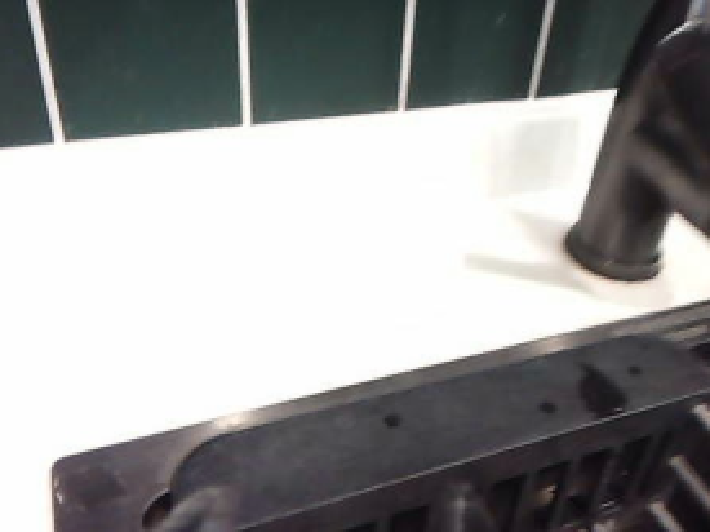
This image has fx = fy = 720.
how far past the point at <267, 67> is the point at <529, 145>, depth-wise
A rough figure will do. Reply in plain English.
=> Roughly 6 centimeters farther from the camera.
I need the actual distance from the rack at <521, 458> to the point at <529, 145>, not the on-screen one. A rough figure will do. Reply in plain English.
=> About 18 centimeters, straight-line.
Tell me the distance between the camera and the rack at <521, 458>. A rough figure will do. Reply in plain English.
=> It's 26 centimeters away.
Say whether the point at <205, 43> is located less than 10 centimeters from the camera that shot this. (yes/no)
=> No.
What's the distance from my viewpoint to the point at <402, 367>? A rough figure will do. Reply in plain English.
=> About 29 centimeters from the camera.
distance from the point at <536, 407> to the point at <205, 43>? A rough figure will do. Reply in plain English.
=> My estimate is 20 centimeters.
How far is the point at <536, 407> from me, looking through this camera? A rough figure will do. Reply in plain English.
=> I'd say 27 centimeters.
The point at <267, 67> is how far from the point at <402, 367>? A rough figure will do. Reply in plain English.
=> Straight line: 14 centimeters.
